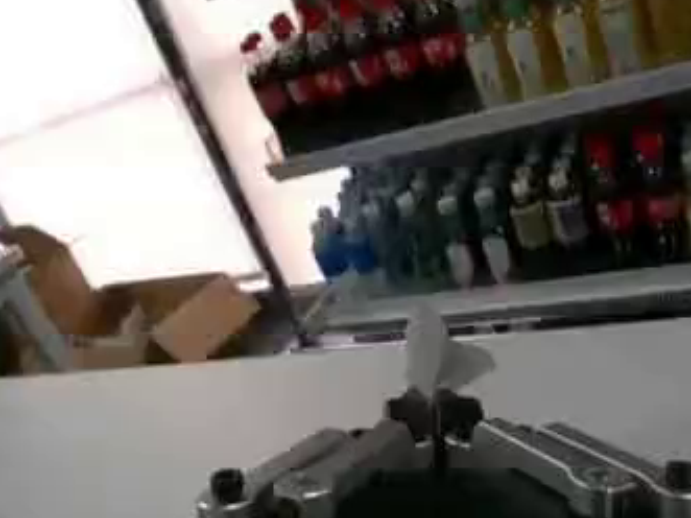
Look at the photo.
1. distance camera pixel (255, 237)
a) 1.58 m b) 2.29 m
b
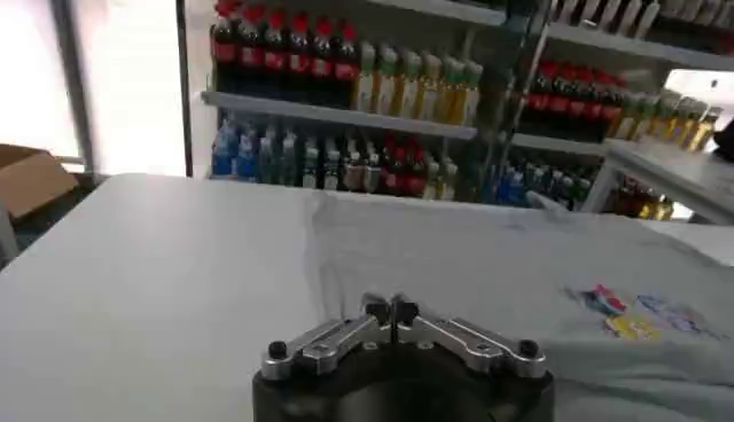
2. distance camera pixel (340, 90)
a) 1.20 m b) 2.75 m c) 0.80 m d) 1.82 m
a
